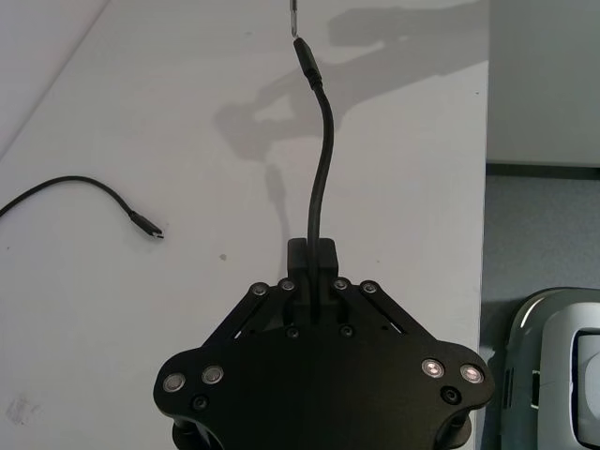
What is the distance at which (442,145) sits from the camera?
0.31 m

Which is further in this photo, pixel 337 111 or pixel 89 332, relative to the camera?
pixel 337 111

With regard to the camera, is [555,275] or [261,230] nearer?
[261,230]

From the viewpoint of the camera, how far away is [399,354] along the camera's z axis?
0.352ft

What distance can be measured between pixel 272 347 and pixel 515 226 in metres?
0.97

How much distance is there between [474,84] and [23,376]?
434 millimetres

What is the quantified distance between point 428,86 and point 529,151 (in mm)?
675

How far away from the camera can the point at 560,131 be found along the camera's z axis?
2.682 feet

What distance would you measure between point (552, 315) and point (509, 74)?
1.548ft

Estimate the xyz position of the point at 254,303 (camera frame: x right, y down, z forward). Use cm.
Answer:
(-1.7, 3.0, 14.2)

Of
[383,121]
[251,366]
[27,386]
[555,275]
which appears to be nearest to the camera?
[251,366]

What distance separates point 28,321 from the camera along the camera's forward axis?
0.831 feet

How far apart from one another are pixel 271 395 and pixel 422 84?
0.35 meters

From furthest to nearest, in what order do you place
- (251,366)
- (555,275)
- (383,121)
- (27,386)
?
(555,275) > (383,121) > (27,386) > (251,366)

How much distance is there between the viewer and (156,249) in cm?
27.6

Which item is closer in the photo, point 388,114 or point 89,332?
point 89,332

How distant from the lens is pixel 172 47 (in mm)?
467

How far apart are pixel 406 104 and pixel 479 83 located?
7.7 centimetres

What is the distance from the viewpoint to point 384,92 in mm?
363

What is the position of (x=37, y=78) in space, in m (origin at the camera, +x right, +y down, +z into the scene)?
(-0.310, -0.176, 0.433)

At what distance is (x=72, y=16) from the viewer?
0.49 metres

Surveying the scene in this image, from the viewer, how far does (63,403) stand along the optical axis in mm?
219

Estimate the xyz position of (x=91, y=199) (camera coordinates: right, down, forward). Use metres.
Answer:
(-0.178, -0.023, 0.313)
